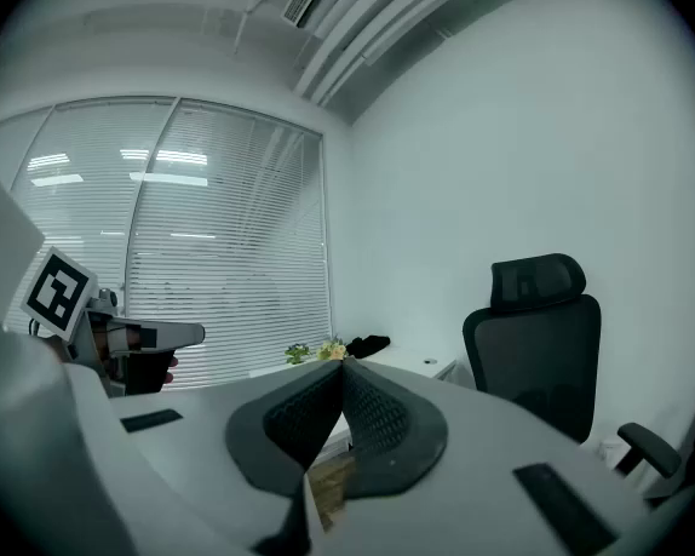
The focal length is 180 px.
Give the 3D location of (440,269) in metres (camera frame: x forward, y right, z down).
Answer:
(0.843, 0.451, -0.039)

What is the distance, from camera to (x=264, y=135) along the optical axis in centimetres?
96.2

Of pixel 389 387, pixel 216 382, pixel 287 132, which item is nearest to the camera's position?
pixel 389 387

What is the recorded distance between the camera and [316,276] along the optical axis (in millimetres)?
1113

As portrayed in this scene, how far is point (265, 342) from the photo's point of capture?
0.88m

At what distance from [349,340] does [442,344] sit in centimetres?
55.5

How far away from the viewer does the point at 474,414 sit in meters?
0.05

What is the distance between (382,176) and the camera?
1128mm

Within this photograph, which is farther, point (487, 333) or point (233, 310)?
point (233, 310)

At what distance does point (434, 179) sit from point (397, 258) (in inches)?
18.77

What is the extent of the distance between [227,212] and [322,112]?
4.040 feet

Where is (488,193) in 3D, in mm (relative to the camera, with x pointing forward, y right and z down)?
(632, 606, -357)

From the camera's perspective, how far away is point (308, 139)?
1161 millimetres

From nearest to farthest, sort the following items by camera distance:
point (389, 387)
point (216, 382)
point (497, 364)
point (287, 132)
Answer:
point (389, 387) → point (497, 364) → point (216, 382) → point (287, 132)

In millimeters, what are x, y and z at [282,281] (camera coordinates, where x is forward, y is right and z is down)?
(978, -356, 22)

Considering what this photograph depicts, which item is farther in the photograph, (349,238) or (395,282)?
(349,238)

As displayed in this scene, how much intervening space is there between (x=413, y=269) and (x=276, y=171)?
1.01 m

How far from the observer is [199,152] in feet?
2.37

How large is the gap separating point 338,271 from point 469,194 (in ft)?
2.72

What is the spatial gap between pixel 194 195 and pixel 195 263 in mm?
356

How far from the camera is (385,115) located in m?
1.06

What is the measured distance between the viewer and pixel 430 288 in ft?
2.92

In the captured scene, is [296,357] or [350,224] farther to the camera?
[350,224]
